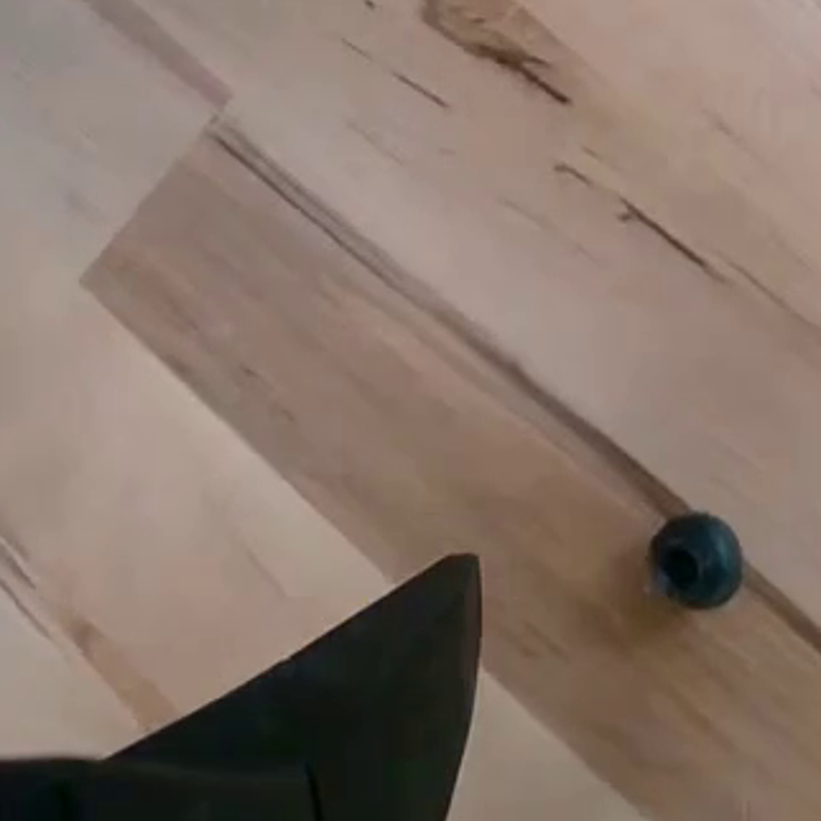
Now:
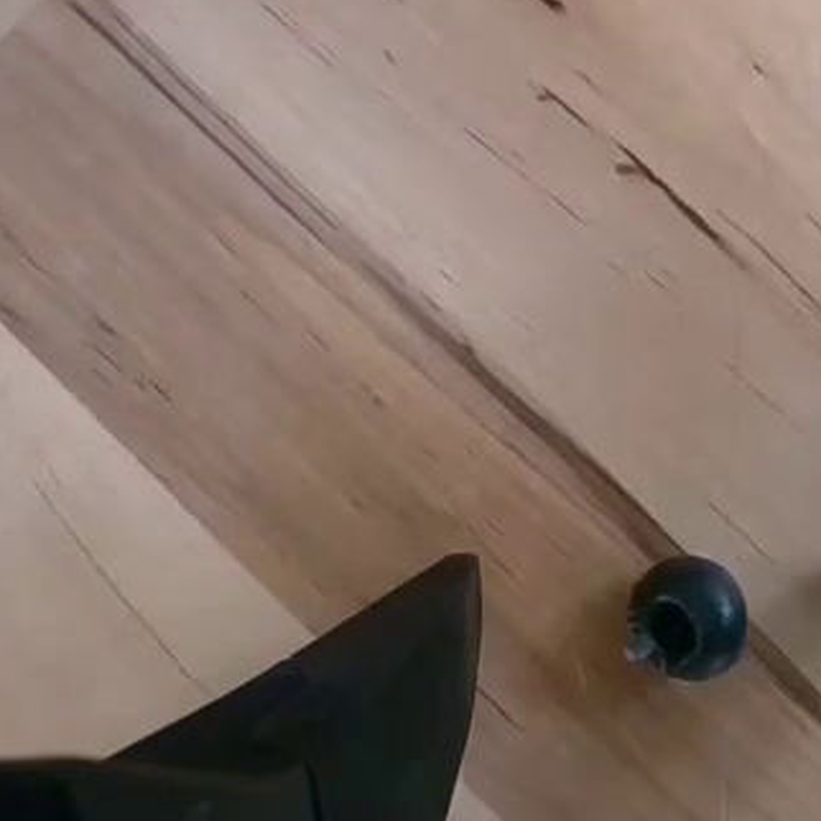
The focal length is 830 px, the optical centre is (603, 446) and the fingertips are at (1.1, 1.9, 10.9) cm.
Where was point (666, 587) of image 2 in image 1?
[673, 535]
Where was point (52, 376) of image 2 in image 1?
[211, 410]
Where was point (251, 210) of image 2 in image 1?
[349, 275]
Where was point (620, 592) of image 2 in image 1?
[640, 546]
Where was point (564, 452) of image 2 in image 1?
[592, 441]
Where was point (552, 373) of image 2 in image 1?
[580, 378]
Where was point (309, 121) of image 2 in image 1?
[389, 206]
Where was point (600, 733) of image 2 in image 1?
[633, 662]
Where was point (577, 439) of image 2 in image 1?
[602, 429]
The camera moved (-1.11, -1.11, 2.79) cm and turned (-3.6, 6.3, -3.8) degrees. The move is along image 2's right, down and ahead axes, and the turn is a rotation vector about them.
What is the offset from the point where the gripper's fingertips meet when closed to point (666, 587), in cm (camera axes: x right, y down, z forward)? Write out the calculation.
Match in image 1: (673, 535)
Lens distortion: small
Corrected for the turn = (673, 535) rotated by (3.6, -6.3, 3.8) degrees = (577, 484)
Parallax in y = 484 - 587 = -103 px
Pixels from centre = 484 - 446 = 38 px
Depth = (focal length * move down - pixels from centre * move ahead) / parallax = (830 * (-1.11) - 38 * 2.79) / (-103) = (-921.3 - 106.02) / (-103) = -1027.32 / (-103) = 10.0 cm
Right of the camera = (x - centre x) * depth / focal length = (666 - 603) * 10.0 / 830 = 0.8 cm
Down from the camera = (y - centre y) * depth / focal length = (587 - 446) * 10.0 / 830 = 1.7 cm
Offset = (right, down, depth) - fingertips = (0.8, 1.7, 10.0) - (1.1, 1.9, 10.9) = (-0.3, -0.2, -0.9) cm
Between the fingers? yes
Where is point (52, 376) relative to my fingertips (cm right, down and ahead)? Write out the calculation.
Match in image 1: (211, 410)
Lens distortion: small
Corrected for the turn = (211, 410) rotated by (3.6, -6.3, 3.8) degrees = (95, 323)
Parallax in y = 323 - 376 = -53 px
Pixels from centre = 323 - 446 = -123 px
Depth = (focal length * move down - pixels from centre * move ahead) / parallax = (830 * (-1.11) - (-123) * 2.79) / (-53) = (-921.3 - (-343.17)) / (-53) = -578.13 / (-53) = 10.9 cm
Right of the camera = (x - centre x) * depth / focal length = (52 - 603) * 10.9 / 830 = -7.2 cm
Down from the camera = (y - centre y) * depth / focal length = (376 - 446) * 10.9 / 830 = -0.9 cm
Offset = (right, down, depth) - fingertips = (-7.2, -0.9, 10.9) - (1.1, 1.9, 10.9) = (-8.3, -2.8, 0.0) cm
Between the fingers? no
